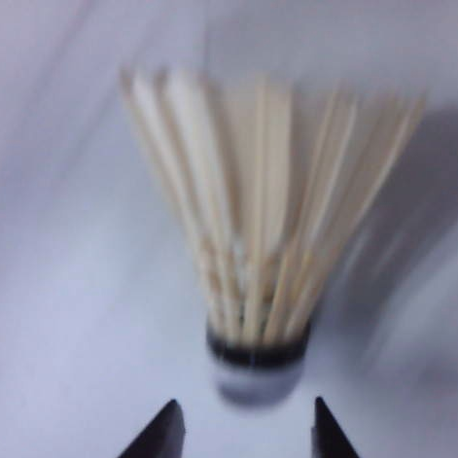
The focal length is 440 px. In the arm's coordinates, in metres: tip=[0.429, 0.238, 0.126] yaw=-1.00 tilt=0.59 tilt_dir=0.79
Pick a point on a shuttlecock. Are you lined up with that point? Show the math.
Shuttlecock: pixel (269, 216)
Spot straight below the gripper: (256, 394)
Gap right in the image ≈ 0.004 m
Gap up in the image ≈ 0.040 m
Image right, in the arm's axes = (cos(yaw), sin(yaw)) = (cos(-1.00), sin(-1.00)) = (0.540, -0.841)
Image up, in the arm's axes = (-sin(yaw), cos(yaw)) = (0.841, 0.540)
Move = gap right × image right + gap up × image up = 0.004 × (0.540, -0.841) + 0.040 × (0.841, 0.540) = (0.036, 0.018) m
New position = tip + move = (0.429, 0.238) + (0.036, 0.018) = (0.465, 0.256) m
Length of the move = √(0.036² + 0.018²) = 0.040 m
Lined up (within 0.02 m)? 0.040 ≥ 0.02, so no
